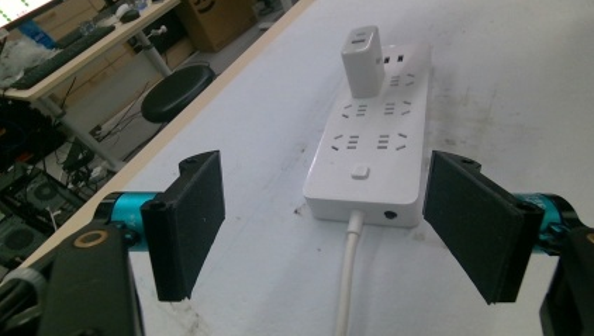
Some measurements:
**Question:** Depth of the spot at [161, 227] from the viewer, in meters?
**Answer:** Somewhere near 0.072 m.

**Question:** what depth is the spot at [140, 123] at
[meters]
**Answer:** Looks like 2.050 m.

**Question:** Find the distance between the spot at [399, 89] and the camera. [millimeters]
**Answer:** 287 mm.

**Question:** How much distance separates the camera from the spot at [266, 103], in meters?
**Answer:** Estimated at 0.405 m.

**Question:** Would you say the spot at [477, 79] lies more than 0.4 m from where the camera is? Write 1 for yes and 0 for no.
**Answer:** 0

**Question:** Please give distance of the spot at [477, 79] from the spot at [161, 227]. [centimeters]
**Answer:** ~33.1 cm

